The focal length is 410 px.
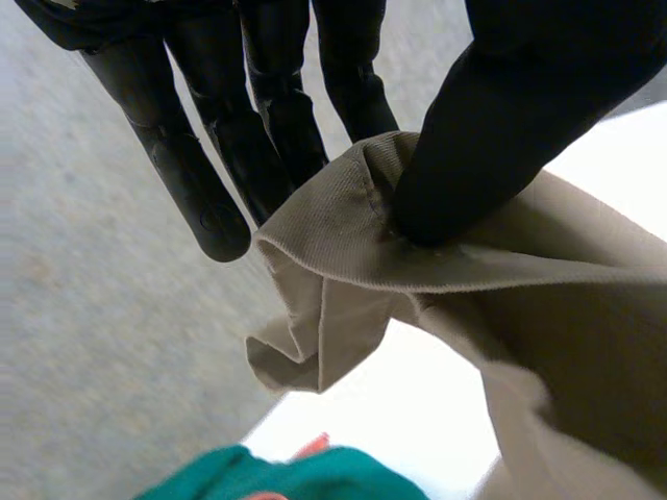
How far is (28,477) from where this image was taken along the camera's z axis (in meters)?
0.567

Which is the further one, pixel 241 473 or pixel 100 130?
pixel 100 130

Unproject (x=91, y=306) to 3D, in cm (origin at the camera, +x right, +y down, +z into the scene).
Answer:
(-36.1, 7.9, 60.2)

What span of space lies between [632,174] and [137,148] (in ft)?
2.399

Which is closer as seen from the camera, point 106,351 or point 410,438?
point 410,438

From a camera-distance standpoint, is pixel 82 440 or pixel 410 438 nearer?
pixel 410 438

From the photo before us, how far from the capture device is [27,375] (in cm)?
56.8

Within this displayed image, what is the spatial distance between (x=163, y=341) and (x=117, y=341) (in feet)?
0.213

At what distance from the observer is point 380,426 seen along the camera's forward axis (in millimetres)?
485

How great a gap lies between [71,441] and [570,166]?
3.009ft

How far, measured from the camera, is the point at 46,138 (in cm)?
58.4

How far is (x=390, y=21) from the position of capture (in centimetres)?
83.0

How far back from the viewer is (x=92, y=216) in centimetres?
60.6

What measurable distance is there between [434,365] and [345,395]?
147 mm

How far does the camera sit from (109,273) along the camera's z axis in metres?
0.613

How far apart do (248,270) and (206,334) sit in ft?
0.412

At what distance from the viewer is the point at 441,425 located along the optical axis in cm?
42.6

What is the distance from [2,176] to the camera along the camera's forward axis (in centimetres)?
56.2

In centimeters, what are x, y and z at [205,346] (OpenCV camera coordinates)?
(-21.0, 15.2, 66.7)

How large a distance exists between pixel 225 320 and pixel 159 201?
21.9 centimetres

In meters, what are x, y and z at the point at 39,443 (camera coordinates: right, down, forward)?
(-0.417, 0.268, 0.572)
